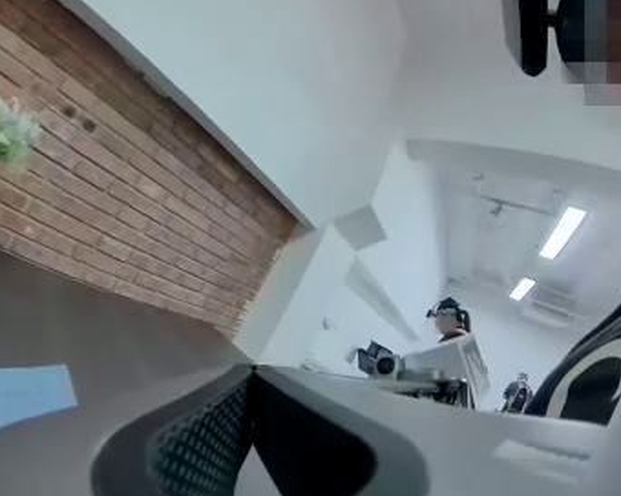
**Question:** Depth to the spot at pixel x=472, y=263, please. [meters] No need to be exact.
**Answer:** 4.35

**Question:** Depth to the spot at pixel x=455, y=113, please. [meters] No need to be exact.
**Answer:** 1.39

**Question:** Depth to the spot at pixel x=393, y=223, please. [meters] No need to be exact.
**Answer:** 1.68

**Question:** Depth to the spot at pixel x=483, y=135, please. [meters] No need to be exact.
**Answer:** 1.28

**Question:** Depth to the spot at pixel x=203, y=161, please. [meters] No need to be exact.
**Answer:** 0.93

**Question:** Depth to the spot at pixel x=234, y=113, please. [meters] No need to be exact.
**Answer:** 0.84

